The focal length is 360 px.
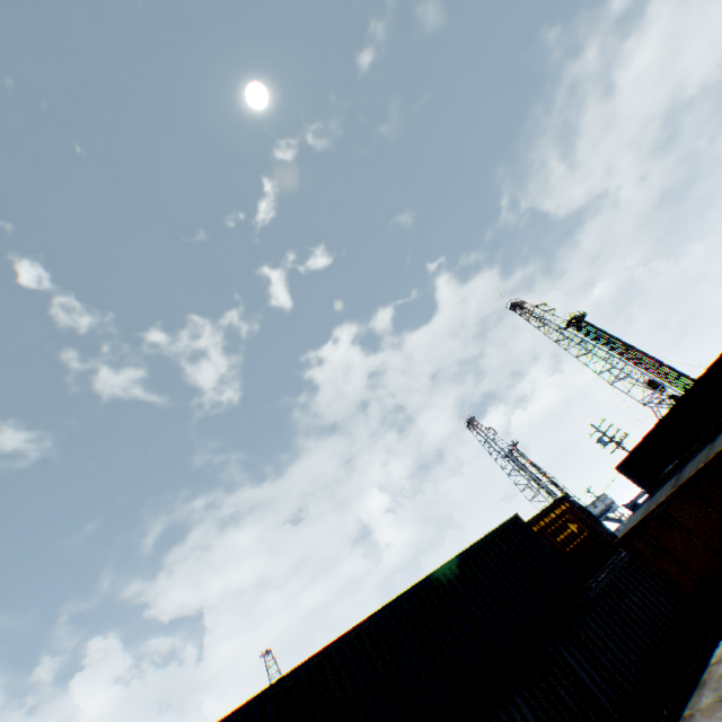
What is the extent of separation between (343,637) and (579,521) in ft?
42.8

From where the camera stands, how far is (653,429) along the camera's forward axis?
74.2 feet

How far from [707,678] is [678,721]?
1581 millimetres

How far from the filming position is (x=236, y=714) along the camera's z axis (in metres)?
8.15

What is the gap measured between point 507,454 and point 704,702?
71.0 metres

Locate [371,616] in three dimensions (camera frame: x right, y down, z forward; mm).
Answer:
(302, 7189, 10156)

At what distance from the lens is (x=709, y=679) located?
9.89 metres

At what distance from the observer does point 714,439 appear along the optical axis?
28.6 feet

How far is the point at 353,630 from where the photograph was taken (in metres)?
9.82

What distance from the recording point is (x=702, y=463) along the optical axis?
323 inches

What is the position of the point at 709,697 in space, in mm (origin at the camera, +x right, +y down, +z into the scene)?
(8880, 8592, 9211)

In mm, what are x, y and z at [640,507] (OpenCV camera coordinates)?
(8036, 4205, 10391)

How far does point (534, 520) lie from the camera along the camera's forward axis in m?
16.6

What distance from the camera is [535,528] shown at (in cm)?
1636

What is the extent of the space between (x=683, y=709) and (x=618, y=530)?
156 ft

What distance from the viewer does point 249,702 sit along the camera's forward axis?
8344 mm
